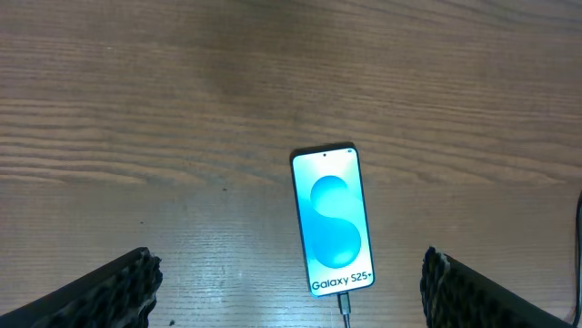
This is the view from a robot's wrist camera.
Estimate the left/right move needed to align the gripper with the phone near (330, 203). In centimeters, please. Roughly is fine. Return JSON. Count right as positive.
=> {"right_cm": 4}
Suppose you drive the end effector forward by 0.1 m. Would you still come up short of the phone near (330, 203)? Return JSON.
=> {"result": true}
